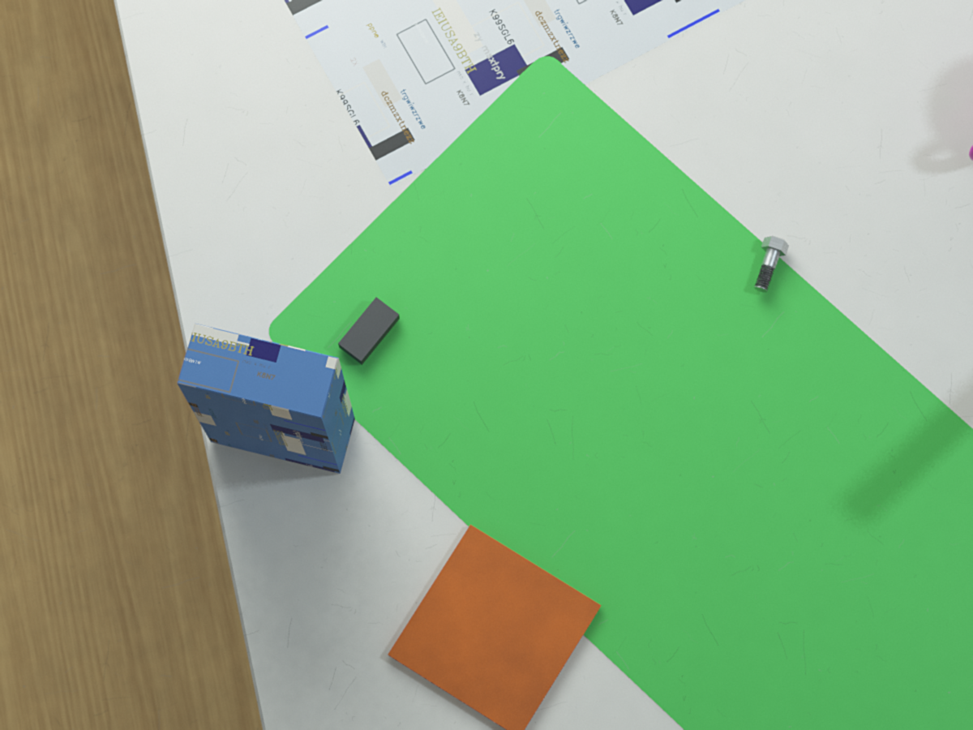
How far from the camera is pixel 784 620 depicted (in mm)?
1542

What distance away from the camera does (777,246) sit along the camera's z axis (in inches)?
62.55

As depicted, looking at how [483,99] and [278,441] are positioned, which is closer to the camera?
[278,441]

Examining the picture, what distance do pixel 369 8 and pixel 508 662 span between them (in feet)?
1.566

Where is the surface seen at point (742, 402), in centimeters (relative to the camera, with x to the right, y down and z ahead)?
(17.5, 2.6, 157.8)

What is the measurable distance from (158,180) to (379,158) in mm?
155

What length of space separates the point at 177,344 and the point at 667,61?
889mm

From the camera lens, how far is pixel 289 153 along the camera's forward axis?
1.624 meters

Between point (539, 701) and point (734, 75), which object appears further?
point (734, 75)

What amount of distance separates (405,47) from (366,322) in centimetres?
20.7

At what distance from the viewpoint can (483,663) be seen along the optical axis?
153.0cm

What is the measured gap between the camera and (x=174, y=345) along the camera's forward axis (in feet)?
7.814

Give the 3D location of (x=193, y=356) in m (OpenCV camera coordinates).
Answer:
(-0.179, -0.005, 1.411)

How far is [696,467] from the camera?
156.7 cm

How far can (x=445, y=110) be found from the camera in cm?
163.1

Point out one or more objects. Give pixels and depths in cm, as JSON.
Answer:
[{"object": "block", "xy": [369, 330], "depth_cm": 158.0}, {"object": "box", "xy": [267, 397], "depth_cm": 140.5}]

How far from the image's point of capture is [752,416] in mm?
1576

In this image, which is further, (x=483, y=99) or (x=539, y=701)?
(x=483, y=99)
